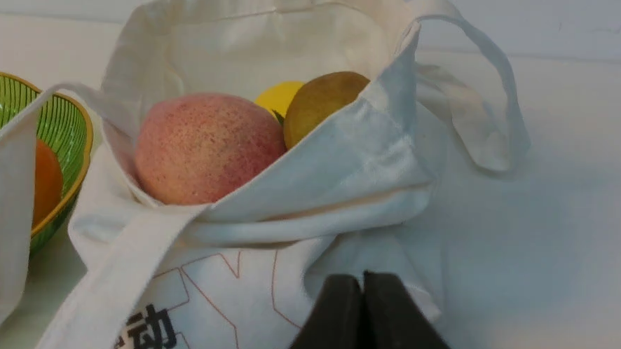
range to the peach-like fruit near x=200, y=147: 29 centimetres
range to the bag near x=273, y=284: 24 centimetres
range to the point at x=319, y=90: 31 centimetres
range to the point at x=148, y=256: 23 centimetres
